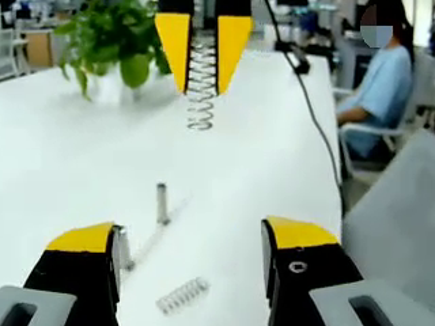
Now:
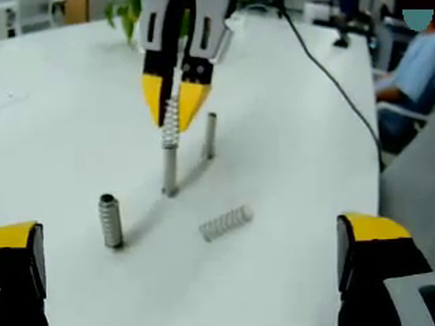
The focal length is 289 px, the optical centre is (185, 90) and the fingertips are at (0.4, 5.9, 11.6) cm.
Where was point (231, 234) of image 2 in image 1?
[189, 306]
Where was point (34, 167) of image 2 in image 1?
[2, 241]
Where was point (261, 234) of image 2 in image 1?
[218, 304]
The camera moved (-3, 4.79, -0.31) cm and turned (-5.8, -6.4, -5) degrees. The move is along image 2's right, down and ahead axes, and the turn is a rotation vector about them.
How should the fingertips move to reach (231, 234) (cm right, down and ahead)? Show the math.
Match in image 1: (189, 306)
Lens distortion: too large to triangulate
Depth by eye ≈ 23.7 cm
Right of the camera ≈ 4.2 cm
Down from the camera ≈ 13.2 cm
From the fingertips = (right, down, depth) − fingertips = (4.2, 13.2, 23.7) − (0.4, 5.9, 11.6) = (3.8, 7.3, 12.1) cm
Would the fingertips close on that exact spot? no
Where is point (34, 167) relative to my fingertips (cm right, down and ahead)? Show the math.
Match in image 1: (2, 241)
Lens distortion: too large to triangulate
Depth by eye ≈ 30.3 cm
Right of the camera ≈ -18.1 cm
Down from the camera ≈ 9.3 cm
From the fingertips = (right, down, depth) − fingertips = (-18.1, 9.3, 30.3) − (0.4, 5.9, 11.6) = (-18.5, 3.4, 18.7) cm
Would the fingertips close on that exact spot? no
